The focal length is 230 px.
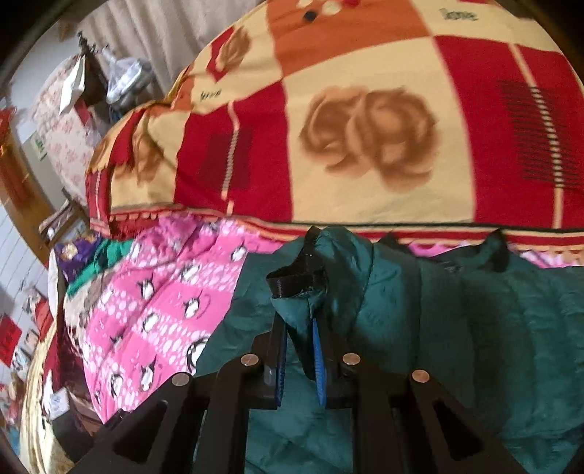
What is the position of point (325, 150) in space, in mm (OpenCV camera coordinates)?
(45, -156, 296)

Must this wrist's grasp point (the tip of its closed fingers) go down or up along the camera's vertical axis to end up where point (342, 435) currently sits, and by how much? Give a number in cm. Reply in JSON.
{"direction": "down", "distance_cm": 9.1}

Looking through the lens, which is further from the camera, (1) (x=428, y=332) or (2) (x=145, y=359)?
(2) (x=145, y=359)

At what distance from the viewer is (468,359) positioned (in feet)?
0.40

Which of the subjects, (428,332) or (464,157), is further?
(464,157)

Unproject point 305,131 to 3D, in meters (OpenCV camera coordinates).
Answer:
(0.017, -0.195, 0.308)

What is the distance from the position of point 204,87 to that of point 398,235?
20.64 inches

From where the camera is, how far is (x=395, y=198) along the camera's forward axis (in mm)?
258

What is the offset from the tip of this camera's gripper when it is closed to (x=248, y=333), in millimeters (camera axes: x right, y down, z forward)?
(-47, 39, 85)

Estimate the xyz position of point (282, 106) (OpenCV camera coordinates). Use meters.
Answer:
(-0.020, -0.259, 0.321)

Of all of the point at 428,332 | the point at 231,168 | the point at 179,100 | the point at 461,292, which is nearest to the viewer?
the point at 428,332

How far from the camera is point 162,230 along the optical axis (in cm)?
42.3

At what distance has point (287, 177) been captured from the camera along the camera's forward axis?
34.5 centimetres

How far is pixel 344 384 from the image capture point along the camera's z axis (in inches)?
2.58

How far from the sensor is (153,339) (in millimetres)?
307

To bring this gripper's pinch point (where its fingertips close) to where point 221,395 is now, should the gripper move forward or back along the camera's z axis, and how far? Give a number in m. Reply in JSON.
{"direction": "back", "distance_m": 0.072}

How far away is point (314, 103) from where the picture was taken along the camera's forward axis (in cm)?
28.6

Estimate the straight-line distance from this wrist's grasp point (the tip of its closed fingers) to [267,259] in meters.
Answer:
0.16

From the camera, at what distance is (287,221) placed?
0.36m

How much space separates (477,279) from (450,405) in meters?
0.19

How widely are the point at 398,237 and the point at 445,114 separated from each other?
17.7 cm

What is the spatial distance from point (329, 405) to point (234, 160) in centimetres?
42.4

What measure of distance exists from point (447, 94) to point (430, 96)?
0.02 meters

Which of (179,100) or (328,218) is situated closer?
(328,218)

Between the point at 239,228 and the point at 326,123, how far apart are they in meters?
0.25

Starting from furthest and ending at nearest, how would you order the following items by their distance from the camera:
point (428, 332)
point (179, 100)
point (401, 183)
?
1. point (179, 100)
2. point (401, 183)
3. point (428, 332)

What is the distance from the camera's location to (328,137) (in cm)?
28.8
